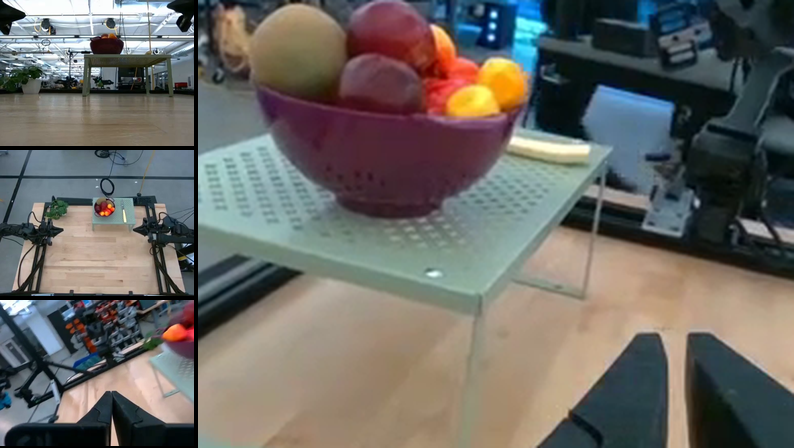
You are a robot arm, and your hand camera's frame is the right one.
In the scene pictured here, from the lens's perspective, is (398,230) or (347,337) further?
(347,337)

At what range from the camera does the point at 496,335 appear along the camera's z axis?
572mm

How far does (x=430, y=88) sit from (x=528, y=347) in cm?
26.3

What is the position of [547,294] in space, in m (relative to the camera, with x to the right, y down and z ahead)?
(0.052, 0.069, 0.646)

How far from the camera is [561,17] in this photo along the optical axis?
133.6 centimetres

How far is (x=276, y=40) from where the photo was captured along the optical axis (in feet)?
1.18

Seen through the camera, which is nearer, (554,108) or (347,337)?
(347,337)

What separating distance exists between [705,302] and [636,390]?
618 millimetres

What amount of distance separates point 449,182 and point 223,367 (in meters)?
0.24

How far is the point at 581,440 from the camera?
68mm

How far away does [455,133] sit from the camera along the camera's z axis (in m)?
0.34

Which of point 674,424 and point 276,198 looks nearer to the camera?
point 276,198

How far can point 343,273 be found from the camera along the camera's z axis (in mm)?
343

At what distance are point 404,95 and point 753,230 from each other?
0.66m

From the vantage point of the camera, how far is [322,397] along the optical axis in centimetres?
47.9

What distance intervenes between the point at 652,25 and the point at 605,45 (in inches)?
28.26

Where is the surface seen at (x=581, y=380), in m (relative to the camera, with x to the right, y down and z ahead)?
(0.069, 0.124, 0.520)

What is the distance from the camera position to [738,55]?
525 mm

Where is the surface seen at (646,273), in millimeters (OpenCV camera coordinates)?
(167, 55, 711)

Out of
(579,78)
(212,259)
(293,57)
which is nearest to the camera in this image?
(293,57)

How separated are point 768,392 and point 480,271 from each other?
271mm

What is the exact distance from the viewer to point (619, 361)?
0.303 feet

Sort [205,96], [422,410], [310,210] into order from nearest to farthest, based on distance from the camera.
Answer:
[310,210], [422,410], [205,96]
